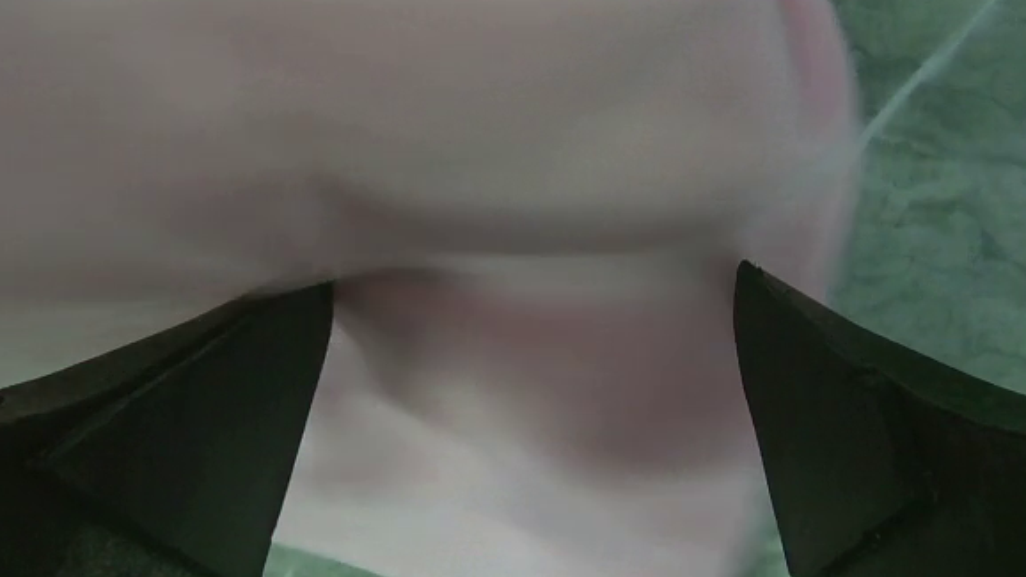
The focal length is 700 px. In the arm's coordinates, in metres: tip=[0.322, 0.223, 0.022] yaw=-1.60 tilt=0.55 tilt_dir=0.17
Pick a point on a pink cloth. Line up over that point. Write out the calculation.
Pink cloth: pixel (474, 48)
Where the gripper would land: (528, 282)
Gap right in the picture ≈ -0.008 m
Gap up in the picture ≈ 0.049 m
Picture right, in the arm's axes = (cos(yaw), sin(yaw)) = (cos(-1.60), sin(-1.60)) = (-0.029, -1.000)
Picture up, in the arm's axes = (-sin(yaw), cos(yaw)) = (1.000, -0.029)
Move = gap right × picture right + gap up × picture up = -0.008 × (-0.029, -1.000) + 0.049 × (1.000, -0.029) = (0.049, 0.007) m
Goal = tip + move = (0.322, 0.223) + (0.049, 0.007) = (0.371, 0.230) m
Distance to move = √(0.049² + 0.007²) = 0.049 m
Lined up already (within 0.02 m)? 0.049 ≥ 0.02, so no
